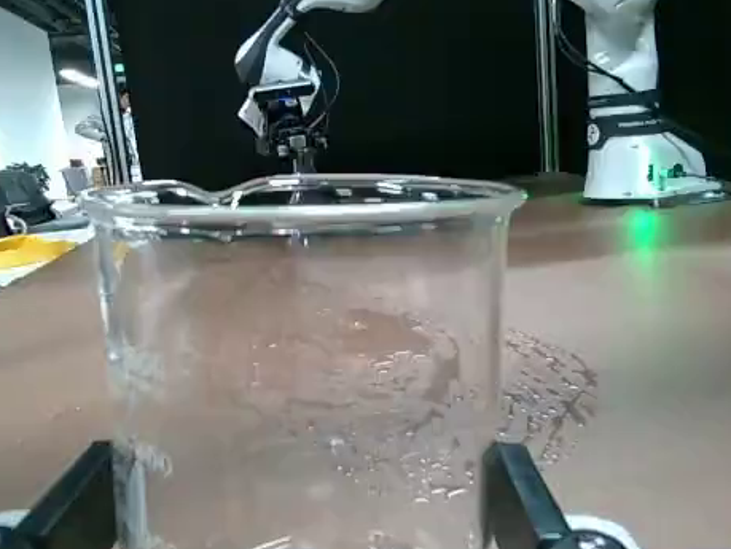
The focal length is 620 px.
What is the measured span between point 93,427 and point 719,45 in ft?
3.820

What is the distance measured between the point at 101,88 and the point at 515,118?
1.107 metres

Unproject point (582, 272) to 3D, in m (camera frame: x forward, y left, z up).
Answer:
(0.632, -0.218, 0.002)

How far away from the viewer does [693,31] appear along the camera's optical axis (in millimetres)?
1130

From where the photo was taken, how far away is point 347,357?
0.427ft

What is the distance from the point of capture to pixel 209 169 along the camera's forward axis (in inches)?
64.67

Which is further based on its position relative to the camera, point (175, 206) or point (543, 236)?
point (543, 236)

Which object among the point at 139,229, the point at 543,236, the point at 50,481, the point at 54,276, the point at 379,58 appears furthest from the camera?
the point at 379,58

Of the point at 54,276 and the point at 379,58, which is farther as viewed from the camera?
the point at 379,58

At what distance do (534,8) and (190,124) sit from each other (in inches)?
38.75

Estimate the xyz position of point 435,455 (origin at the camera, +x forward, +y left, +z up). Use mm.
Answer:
(143, -16, -41)

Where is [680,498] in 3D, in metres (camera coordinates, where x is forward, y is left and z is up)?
(0.264, -0.132, -0.094)

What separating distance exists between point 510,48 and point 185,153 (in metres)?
0.930

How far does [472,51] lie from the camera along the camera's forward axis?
1.673m

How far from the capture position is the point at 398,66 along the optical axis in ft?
5.424

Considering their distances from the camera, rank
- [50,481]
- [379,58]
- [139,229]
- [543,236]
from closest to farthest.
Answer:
[139,229] < [50,481] < [543,236] < [379,58]

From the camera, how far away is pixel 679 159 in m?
1.039

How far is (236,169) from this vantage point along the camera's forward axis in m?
1.652

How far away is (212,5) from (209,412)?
1645 mm

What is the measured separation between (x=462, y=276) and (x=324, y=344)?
34 millimetres

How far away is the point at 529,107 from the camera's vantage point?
5.686ft

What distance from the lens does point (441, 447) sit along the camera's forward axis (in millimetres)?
144
